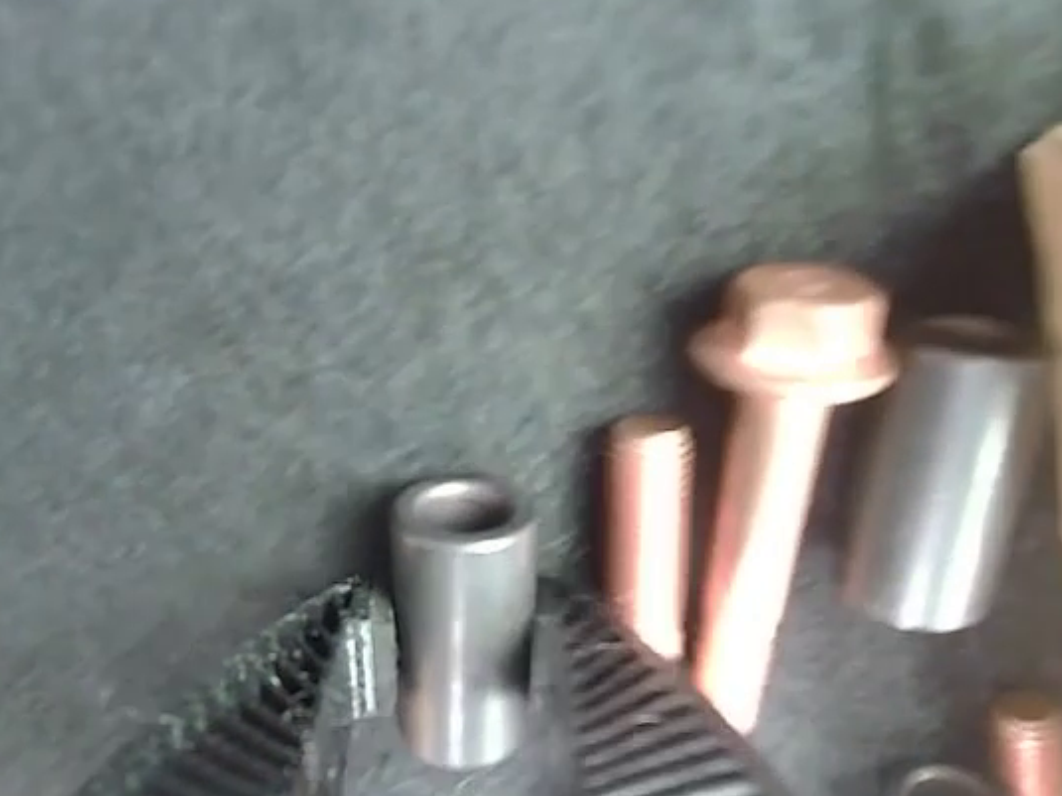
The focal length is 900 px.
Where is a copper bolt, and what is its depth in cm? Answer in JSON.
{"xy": [652, 447], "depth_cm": 11.6}
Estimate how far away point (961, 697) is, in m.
0.143
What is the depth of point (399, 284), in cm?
11.3
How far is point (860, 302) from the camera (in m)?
0.103
